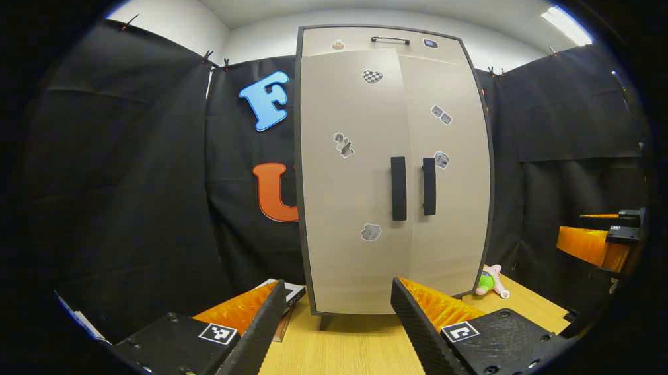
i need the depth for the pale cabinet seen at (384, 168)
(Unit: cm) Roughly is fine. about 44 cm
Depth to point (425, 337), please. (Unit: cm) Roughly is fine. about 7 cm
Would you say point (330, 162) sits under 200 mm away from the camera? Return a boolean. false
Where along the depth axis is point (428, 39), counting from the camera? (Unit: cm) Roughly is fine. about 45 cm
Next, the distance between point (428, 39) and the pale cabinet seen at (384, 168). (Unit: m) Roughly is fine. about 0.52 m
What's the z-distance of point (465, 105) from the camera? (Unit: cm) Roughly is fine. about 43 cm
